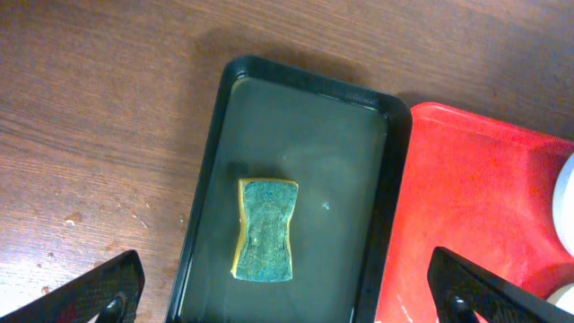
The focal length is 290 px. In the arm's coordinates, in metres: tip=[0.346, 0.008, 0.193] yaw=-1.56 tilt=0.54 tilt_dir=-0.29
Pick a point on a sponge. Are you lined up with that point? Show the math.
Sponge: pixel (267, 194)
Spot straight below the gripper: (253, 210)
Gap right in the image ≈ 0.013 m
Gap up in the image ≈ 0.015 m
Image right, in the arm's axes = (cos(yaw), sin(yaw)) = (cos(-1.56), sin(-1.56)) = (0.011, -1.000)
Image up, in the arm's axes = (-sin(yaw), cos(yaw)) = (1.000, 0.011)
Move = gap right × image right + gap up × image up = 0.013 × (0.011, -1.000) + 0.015 × (1.000, 0.011) = (0.015, -0.013) m
New position = tip + move = (0.346, 0.008) + (0.015, -0.013) = (0.361, -0.005) m
Distance to move = √(0.015² + (-0.013)²) = 0.01985 m
Lined up (within 0.02 m)? 0.01985 < 0.02, so yes
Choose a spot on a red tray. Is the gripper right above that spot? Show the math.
Red tray: pixel (482, 166)
Spot straight below the gripper: (253, 210)
Gap right in the image ≈ 0.275 m
Gap up in the image ≈ 0.046 m
Image right, in the arm's axes = (cos(yaw), sin(yaw)) = (cos(-1.56), sin(-1.56)) = (0.011, -1.000)
Image up, in the arm's axes = (-sin(yaw), cos(yaw)) = (1.000, 0.011)
Move = gap right × image right + gap up × image up = 0.275 × (0.011, -1.000) + 0.046 × (1.000, 0.011) = (0.049, -0.274) m
New position = tip + move = (0.346, 0.008) + (0.049, -0.274) = (0.395, -0.266) m
Distance to move = √(0.049² + (-0.274)²) = 0.278 m
Lined up (within 0.02 m)? 0.278 ≥ 0.02, so no
